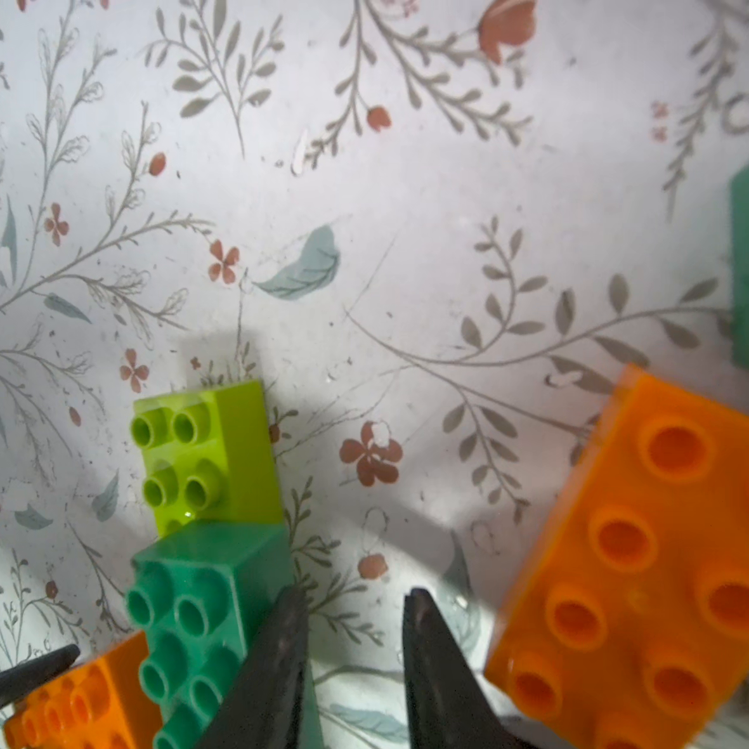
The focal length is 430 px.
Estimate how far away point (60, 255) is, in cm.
16.2
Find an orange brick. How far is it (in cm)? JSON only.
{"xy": [708, 514], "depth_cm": 6.5}
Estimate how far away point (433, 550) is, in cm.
10.8
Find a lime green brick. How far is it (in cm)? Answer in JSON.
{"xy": [201, 434], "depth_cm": 10.6}
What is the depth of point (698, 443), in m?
0.064
